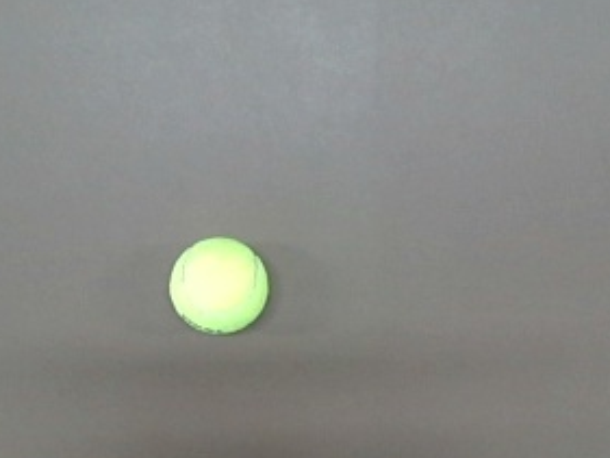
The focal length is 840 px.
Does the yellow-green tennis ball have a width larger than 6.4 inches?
no
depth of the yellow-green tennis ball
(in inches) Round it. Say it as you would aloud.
twenty-two inches
